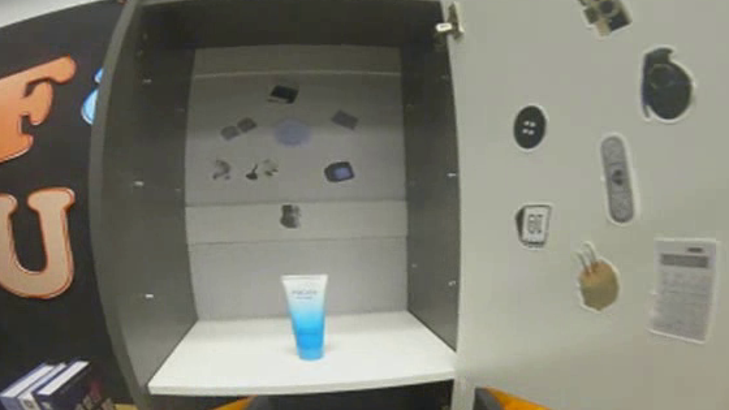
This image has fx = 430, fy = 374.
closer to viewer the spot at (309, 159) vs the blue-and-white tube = blue-and-white tube
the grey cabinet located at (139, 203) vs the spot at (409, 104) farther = spot at (409, 104)
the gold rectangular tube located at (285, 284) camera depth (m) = not in frame
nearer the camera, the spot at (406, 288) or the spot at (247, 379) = spot at (247, 379)
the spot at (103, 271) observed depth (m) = 0.353
